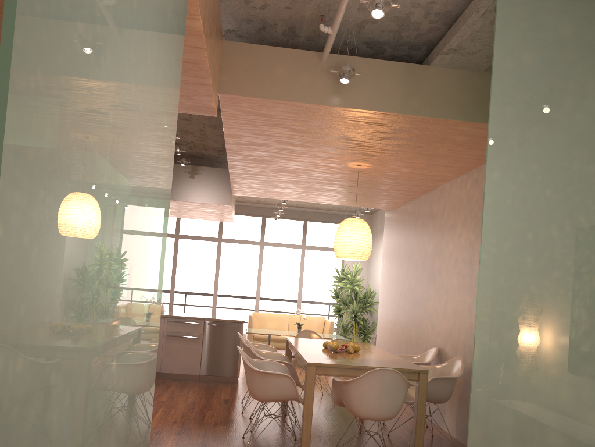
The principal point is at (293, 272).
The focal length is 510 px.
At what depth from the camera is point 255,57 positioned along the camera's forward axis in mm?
3819

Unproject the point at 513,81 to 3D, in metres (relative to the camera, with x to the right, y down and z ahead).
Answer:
(1.24, -1.08, 2.90)

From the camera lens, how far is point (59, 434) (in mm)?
893

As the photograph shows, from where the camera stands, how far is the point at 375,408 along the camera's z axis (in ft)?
13.0

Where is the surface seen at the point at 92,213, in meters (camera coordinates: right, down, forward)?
(-0.38, -0.11, 0.98)

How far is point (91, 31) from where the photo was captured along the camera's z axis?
890mm

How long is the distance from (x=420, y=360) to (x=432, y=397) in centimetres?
131

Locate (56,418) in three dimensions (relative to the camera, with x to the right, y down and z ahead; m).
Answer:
(-0.40, 0.25, 0.87)

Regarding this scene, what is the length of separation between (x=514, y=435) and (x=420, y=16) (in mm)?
2855

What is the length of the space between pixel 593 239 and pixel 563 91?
0.86 m

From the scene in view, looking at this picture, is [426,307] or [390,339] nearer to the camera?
[426,307]

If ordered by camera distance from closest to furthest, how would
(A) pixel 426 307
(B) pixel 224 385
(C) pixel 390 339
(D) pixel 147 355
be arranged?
(D) pixel 147 355, (A) pixel 426 307, (B) pixel 224 385, (C) pixel 390 339

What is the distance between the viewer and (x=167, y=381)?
278 inches

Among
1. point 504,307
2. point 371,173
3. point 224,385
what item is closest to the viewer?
point 504,307

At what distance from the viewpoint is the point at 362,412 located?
157 inches

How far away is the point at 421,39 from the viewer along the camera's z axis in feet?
13.0

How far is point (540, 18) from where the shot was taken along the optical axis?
2924 millimetres

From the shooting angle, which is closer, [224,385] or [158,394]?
[158,394]

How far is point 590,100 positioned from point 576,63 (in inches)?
9.1

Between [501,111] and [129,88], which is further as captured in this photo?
[501,111]

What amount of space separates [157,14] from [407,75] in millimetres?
2911

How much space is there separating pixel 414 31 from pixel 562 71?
1303 millimetres

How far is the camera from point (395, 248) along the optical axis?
794 centimetres
